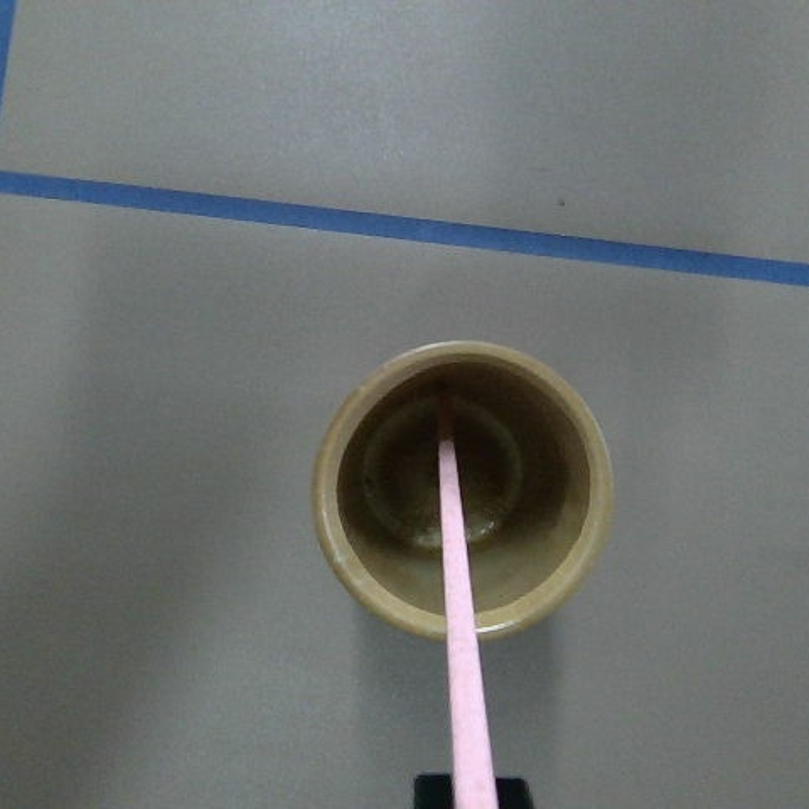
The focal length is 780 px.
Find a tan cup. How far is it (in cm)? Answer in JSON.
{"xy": [543, 422], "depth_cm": 24.7}
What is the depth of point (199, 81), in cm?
35.1
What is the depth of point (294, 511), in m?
0.34
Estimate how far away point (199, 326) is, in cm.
34.7
